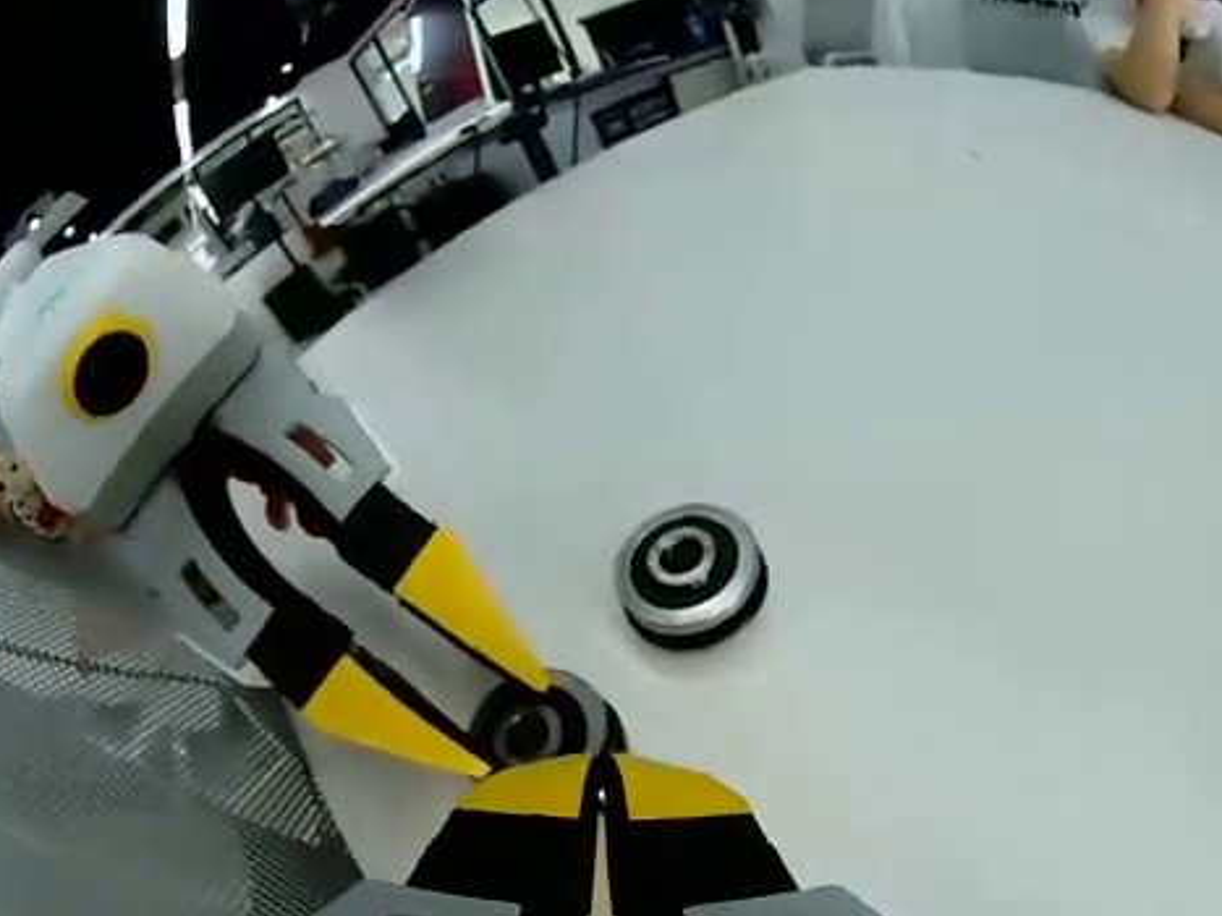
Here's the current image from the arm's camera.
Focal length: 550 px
Operator: How much is the width of the small round metal wheel at (x=689, y=569)?
Robot: Roughly 4.2 cm.
Operator: The small round metal wheel at (x=689, y=569) is how far from the camera?
Robot: Roughly 15.3 cm.
